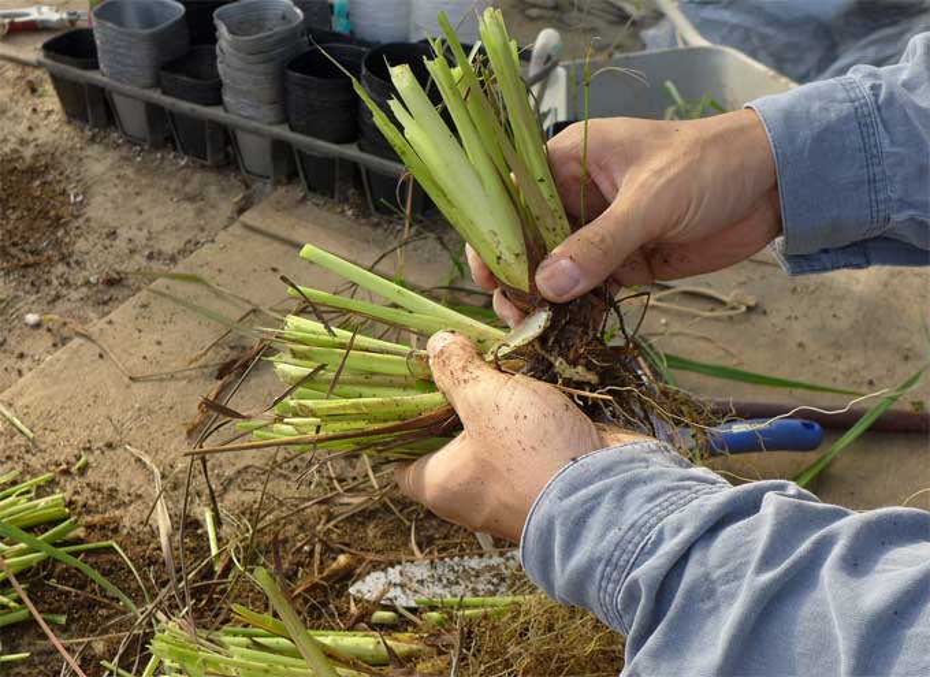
**Question:** How far from the camera would you say the black plastic seed tray @ (248, 129) is (cm)?
**Answer:** Roughly 147.5 cm

**Question:** Determine the length of the shirt cuff @ (605, 520). Report lengths in cm.
**Answer:** Roughly 12.1 cm

**Question:** What's the distance from my viewpoint to the shirt cuff @ (605, 520) (cm)?
**Answer:** Roughly 83.2 cm

